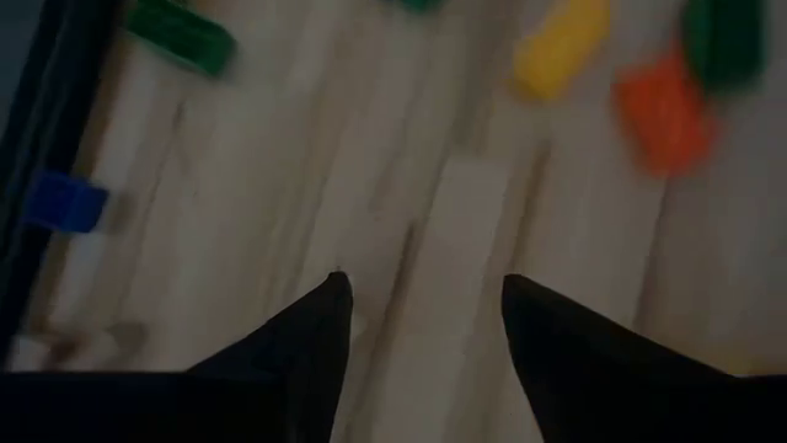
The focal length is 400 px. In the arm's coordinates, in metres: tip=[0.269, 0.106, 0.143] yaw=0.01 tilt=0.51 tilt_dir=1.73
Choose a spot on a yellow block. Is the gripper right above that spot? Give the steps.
Yellow block: pixel (553, 54)
Where the gripper would land: (432, 290)
Offset right in the picture: about 0.075 m
Offset up in the picture: about 0.138 m
Picture right, in the arm's axes = (cos(yaw), sin(yaw)) = (cos(0.01), sin(0.01)) = (1.000, 0.010)
Picture up, in the arm's axes = (-sin(yaw), cos(yaw)) = (-0.010, 1.000)
Move = offset right * picture right + offset up * picture up = 0.075 * (1.000, 0.010) + 0.138 * (-0.010, 1.000) = (0.074, 0.139) m
Target = tip + move = (0.269, 0.106) + (0.074, 0.139) = (0.343, 0.245) m
Length of the move = sqrt(0.074^2 + 0.139^2) = 0.157 m
Lined up (within 0.02 m)? 0.157 >= 0.02, so no
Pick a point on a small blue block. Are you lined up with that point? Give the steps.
Small blue block: pixel (67, 202)
Where the gripper would land: (432, 290)
Offset right in the picture: about -0.232 m
Offset up in the picture: about 0.056 m
Picture right, in the arm's axes = (cos(yaw), sin(yaw)) = (cos(0.01), sin(0.01)) = (1.000, 0.010)
Picture up, in the arm's axes = (-sin(yaw), cos(yaw)) = (-0.010, 1.000)
Move = offset right * picture right + offset up * picture up = -0.232 * (1.000, 0.010) + 0.056 * (-0.010, 1.000) = (-0.233, 0.054) m
Target = tip + move = (0.269, 0.106) + (-0.233, 0.054) = (0.036, 0.160) m
Length of the move = sqrt((-0.233)^2 + 0.054^2) = 0.239 m
Lined up (within 0.02 m)? 0.239 >= 0.02, so no
